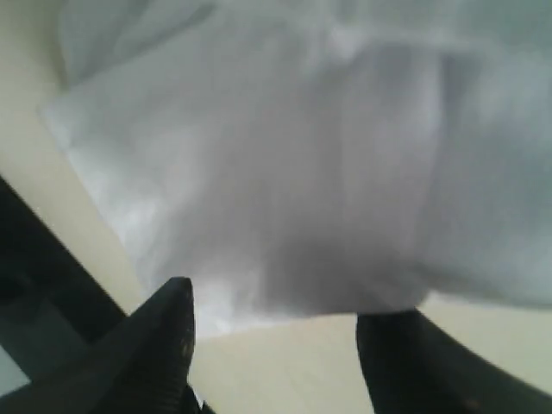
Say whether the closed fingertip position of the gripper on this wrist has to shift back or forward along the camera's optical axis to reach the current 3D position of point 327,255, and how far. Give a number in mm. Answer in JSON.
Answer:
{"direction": "forward", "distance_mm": 32}

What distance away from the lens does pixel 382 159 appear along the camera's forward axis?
13.5 centimetres

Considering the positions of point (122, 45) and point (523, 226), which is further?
point (122, 45)

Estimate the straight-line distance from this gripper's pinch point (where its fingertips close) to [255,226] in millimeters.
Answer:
46

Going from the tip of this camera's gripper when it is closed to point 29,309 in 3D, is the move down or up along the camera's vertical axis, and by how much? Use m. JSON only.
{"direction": "down", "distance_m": 0.071}

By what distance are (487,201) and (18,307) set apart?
39.2 centimetres

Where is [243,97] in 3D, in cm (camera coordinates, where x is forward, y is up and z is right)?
(15.0, 3.3, -1.1)

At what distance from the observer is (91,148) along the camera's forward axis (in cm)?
18.9

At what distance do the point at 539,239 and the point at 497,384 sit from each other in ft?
0.213

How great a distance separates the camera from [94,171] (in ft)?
0.628

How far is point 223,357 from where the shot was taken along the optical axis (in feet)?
0.649

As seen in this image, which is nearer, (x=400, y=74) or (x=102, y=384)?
(x=102, y=384)

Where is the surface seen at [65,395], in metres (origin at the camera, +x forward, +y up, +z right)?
(0.064, -0.031, -0.031)

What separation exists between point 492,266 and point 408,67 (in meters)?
0.063

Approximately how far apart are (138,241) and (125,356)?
121 millimetres

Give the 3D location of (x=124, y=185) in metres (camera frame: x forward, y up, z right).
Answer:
(0.188, 0.002, -0.066)

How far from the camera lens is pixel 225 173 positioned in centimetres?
16.2

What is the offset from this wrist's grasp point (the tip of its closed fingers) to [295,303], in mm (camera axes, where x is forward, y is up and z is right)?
(44, -12, 8)

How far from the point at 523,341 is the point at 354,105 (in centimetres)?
8.9

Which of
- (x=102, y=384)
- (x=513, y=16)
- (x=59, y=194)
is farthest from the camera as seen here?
(x=59, y=194)

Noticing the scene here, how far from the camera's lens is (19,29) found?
0.190 meters

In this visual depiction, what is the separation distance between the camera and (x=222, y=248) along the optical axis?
0.173 m

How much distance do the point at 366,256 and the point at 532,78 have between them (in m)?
0.071

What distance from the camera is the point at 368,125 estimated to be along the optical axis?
0.134 metres

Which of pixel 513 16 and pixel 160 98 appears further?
pixel 160 98

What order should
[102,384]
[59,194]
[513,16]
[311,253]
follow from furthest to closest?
[59,194] → [311,253] → [513,16] → [102,384]

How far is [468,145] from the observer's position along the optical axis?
0.123 meters
